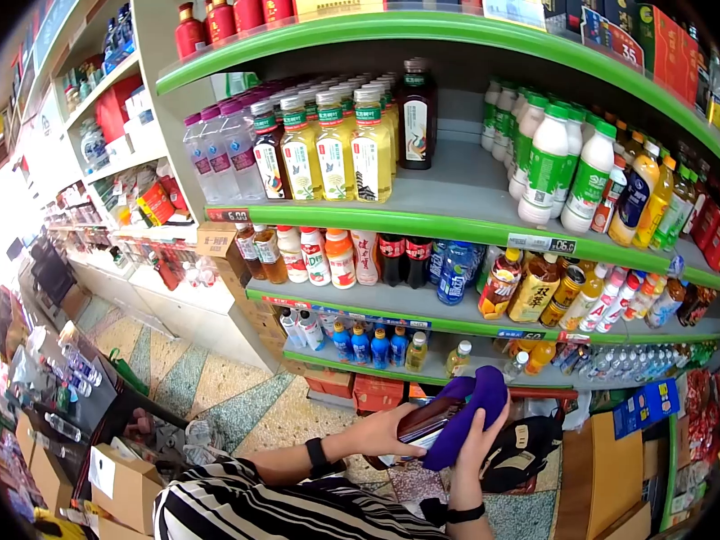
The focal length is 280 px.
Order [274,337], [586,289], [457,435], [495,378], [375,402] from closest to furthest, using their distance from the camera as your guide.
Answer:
1. [457,435]
2. [495,378]
3. [586,289]
4. [375,402]
5. [274,337]

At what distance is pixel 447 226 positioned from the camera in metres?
0.470

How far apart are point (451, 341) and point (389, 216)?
1.840 ft

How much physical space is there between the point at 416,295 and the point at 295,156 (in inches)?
17.50

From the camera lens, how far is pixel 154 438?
1.088m

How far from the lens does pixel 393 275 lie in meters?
0.700

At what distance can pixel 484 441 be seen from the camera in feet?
1.091

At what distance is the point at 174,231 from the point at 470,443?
1.193 m

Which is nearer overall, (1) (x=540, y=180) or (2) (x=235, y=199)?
(1) (x=540, y=180)

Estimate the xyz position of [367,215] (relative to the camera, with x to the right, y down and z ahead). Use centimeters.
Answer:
(1.4, -10.0, 50.1)

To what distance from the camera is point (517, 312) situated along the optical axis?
1.901ft

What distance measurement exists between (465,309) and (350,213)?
0.376 m

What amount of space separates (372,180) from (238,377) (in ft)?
4.891

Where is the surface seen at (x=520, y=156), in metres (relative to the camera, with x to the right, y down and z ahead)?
(0.290, -0.205, 0.411)

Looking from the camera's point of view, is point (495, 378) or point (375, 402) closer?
point (495, 378)

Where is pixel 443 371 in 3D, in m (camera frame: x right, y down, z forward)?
(0.286, 0.349, 0.879)

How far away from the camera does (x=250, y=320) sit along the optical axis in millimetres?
1211

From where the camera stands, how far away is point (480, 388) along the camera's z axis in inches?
14.41

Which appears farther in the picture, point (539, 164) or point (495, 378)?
point (495, 378)

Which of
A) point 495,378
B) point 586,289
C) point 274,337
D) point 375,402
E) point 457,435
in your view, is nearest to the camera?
point 457,435

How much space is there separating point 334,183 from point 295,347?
71.9 cm

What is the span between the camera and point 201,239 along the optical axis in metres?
0.842

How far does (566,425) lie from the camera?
855mm
